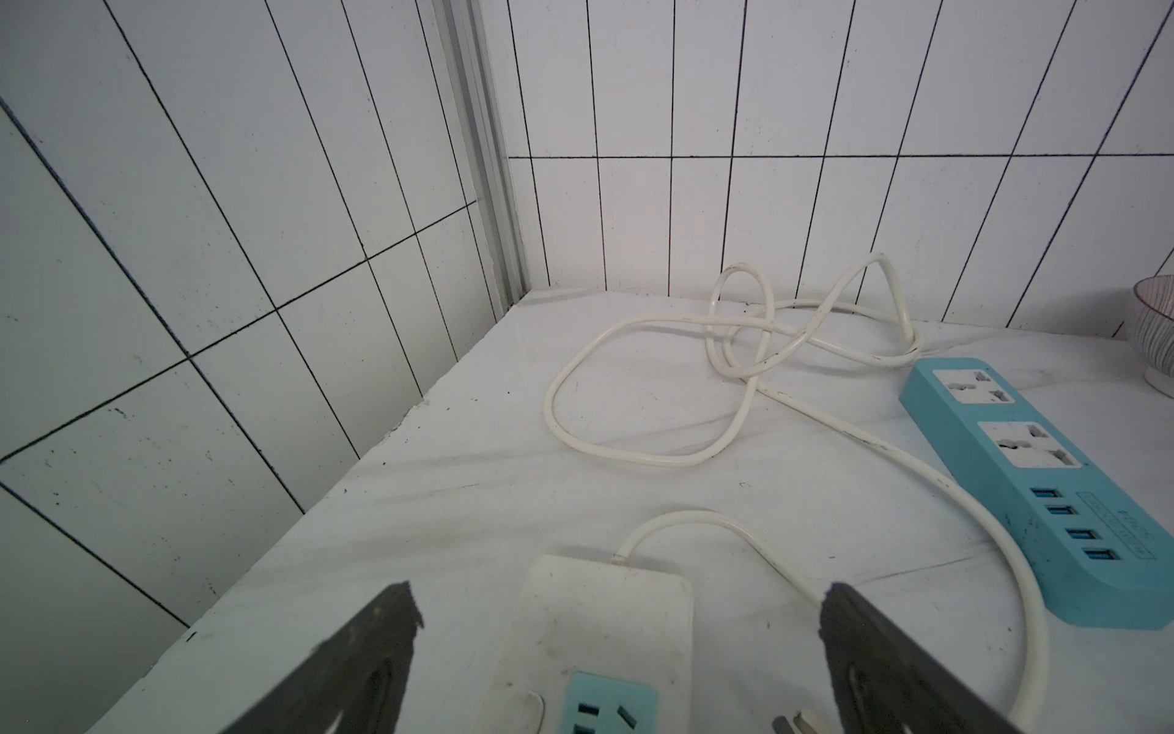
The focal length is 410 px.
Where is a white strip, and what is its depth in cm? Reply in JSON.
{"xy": [571, 635], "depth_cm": 16.3}
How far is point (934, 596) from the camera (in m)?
0.193
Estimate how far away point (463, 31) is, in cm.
36.9
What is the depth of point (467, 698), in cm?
17.2
